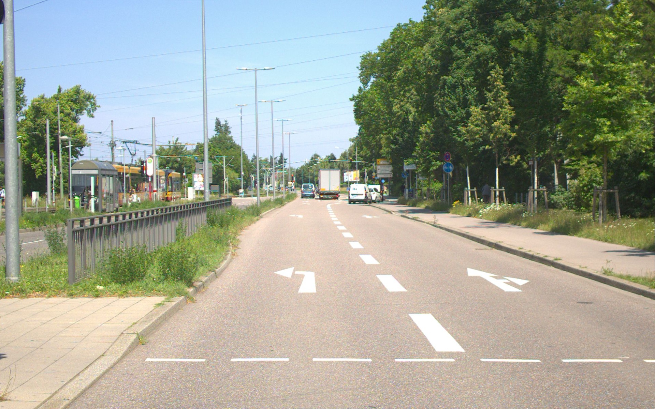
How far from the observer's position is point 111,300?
14.2 meters

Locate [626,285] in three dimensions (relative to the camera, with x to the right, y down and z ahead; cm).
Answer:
(442, 124, 1714)

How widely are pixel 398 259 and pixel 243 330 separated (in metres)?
11.9

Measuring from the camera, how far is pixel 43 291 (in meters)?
14.9

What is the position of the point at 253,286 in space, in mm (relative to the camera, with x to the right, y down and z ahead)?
(-1067, 1270, 17440)

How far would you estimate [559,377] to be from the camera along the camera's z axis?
9084 mm

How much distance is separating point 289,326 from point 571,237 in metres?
19.3

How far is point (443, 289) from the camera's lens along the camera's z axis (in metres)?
17.1

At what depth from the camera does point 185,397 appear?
8.28 m

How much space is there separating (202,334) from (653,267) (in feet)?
34.3

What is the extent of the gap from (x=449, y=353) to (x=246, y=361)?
187 centimetres

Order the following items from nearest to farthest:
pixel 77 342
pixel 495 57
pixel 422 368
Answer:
pixel 422 368 → pixel 77 342 → pixel 495 57

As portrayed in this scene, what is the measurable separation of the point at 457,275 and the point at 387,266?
6.66 ft

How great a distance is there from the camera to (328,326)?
1247 cm

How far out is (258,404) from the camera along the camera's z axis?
7999 millimetres

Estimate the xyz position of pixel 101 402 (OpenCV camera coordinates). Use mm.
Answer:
(-1538, 1381, 8046)

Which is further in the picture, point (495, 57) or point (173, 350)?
point (495, 57)

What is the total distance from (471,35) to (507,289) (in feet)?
145

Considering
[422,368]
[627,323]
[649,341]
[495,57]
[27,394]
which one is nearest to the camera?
[27,394]

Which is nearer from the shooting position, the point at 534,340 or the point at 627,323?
the point at 534,340

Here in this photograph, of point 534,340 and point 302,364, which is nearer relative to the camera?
point 302,364

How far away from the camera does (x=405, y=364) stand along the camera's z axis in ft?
32.1

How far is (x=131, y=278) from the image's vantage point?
15501 millimetres
